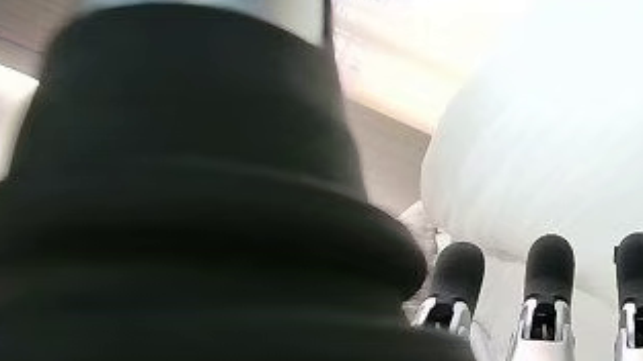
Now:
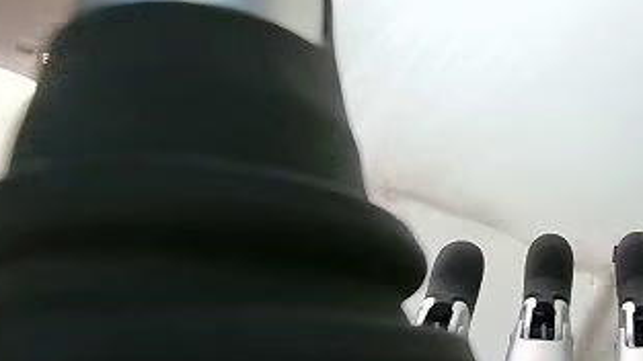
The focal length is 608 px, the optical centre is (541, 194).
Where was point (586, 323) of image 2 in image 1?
out of view
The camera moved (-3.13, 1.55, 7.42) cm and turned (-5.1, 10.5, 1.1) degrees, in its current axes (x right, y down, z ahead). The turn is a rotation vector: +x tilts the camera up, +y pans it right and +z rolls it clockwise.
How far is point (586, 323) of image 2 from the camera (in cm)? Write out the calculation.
In image 1: out of view, so can't triangulate
Depth by eye: about 56.9 cm
